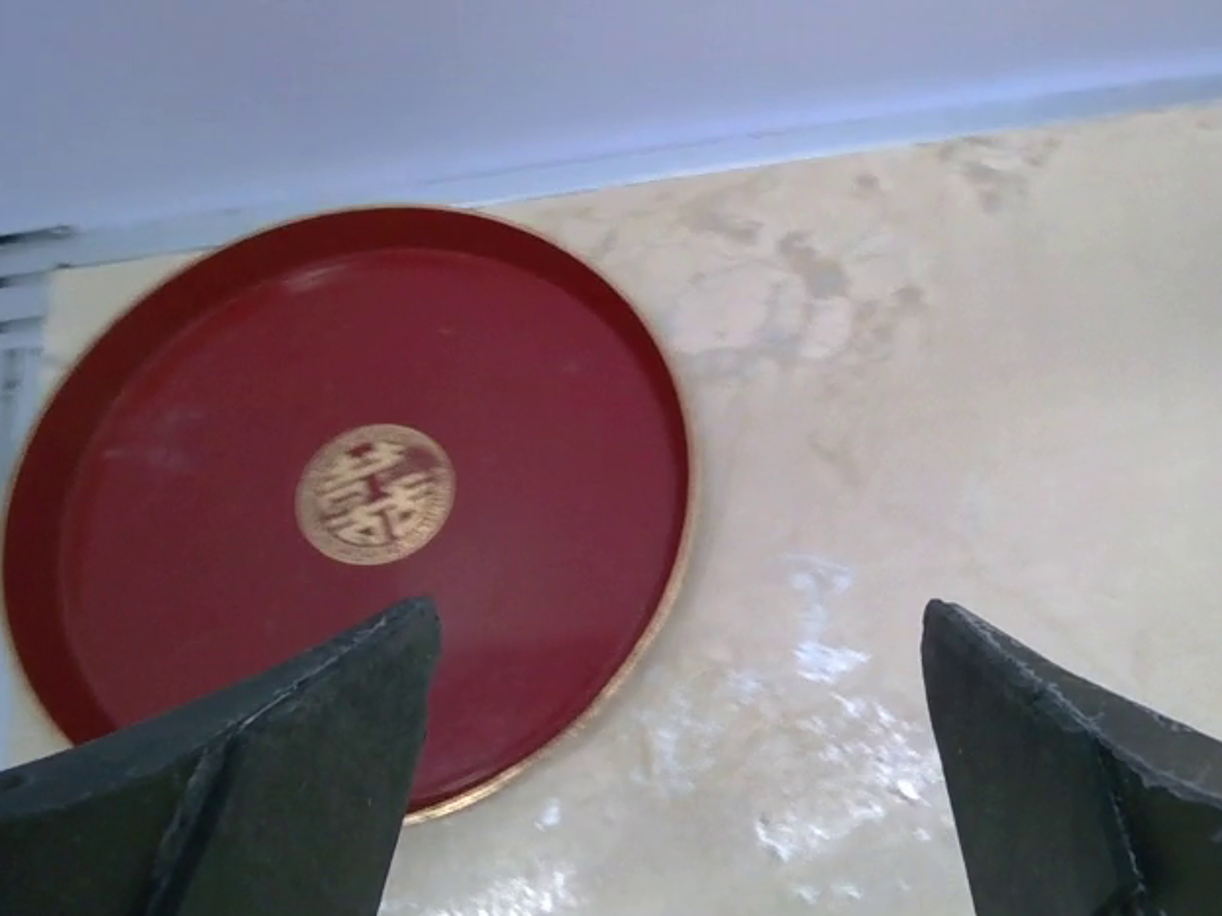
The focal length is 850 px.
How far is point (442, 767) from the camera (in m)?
0.348
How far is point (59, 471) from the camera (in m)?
0.380
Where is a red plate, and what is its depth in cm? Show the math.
Position in the image: (361, 426)
Edges: (36, 428), (680, 562)
Size in pixels = √((680 − 36)² + (562 − 428)²) = 658 px
True size ≈ 29.6 cm
Depth = focal length × true size / size in pixels = 850 × 29.6 / 658 = 38.2 cm
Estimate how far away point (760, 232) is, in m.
0.468
